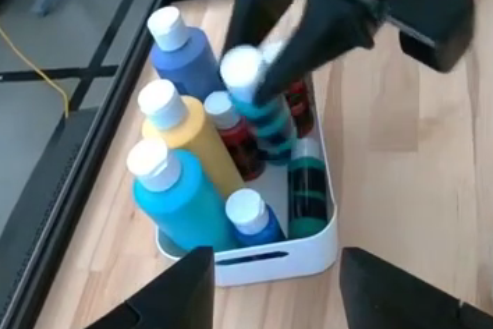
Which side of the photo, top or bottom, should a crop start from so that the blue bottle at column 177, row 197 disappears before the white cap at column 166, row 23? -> Bottom.
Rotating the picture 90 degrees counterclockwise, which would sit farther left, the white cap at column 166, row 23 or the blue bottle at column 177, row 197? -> The white cap.
